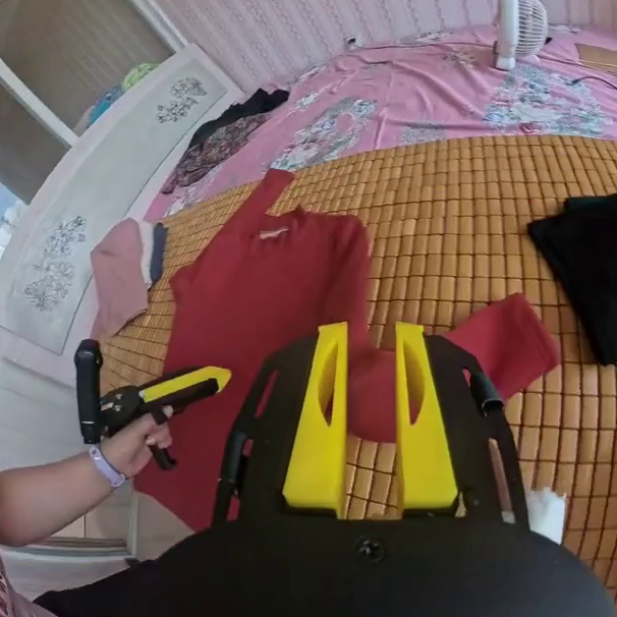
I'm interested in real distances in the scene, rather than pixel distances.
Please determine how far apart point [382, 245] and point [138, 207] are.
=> 1.310 meters
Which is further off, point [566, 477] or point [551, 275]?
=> point [551, 275]
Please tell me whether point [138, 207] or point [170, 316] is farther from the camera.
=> point [138, 207]
